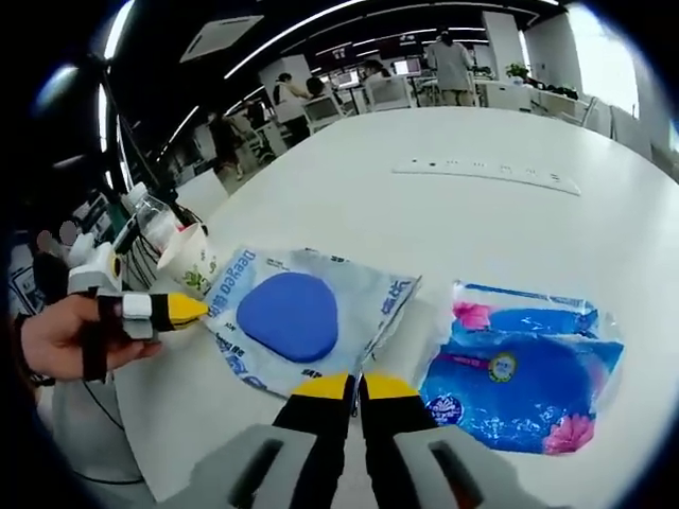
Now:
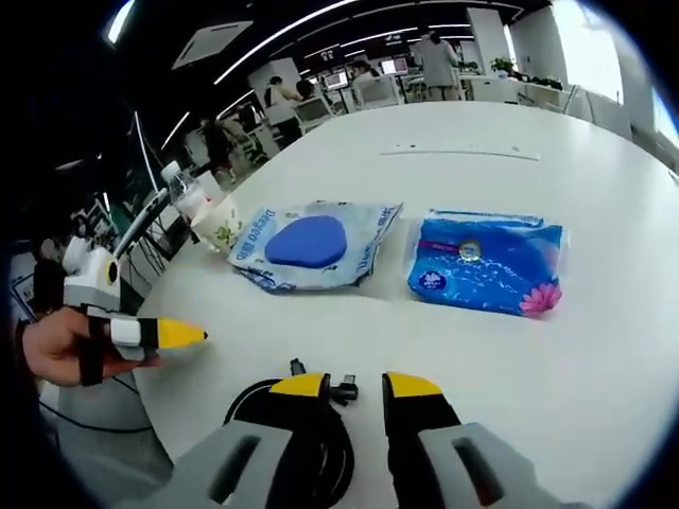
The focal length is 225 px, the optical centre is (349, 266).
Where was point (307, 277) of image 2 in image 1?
[282, 375]
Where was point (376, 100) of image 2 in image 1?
[387, 101]
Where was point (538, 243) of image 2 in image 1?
[588, 360]
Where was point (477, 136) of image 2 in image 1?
[508, 156]
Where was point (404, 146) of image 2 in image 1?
[420, 164]
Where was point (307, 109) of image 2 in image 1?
[316, 108]
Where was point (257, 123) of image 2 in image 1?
[265, 120]
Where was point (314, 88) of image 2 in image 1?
[324, 86]
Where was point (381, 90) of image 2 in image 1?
[392, 91]
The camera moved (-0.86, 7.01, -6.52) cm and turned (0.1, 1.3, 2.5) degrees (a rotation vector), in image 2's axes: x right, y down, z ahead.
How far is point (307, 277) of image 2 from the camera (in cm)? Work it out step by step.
Same point in image 1: (282, 375)
Lens distortion: too large to triangulate
Estimated depth ≈ 21.2 cm
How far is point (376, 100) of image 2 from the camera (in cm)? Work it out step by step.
Same point in image 1: (387, 101)
Lens distortion: too large to triangulate
Estimated depth ≈ 207.4 cm
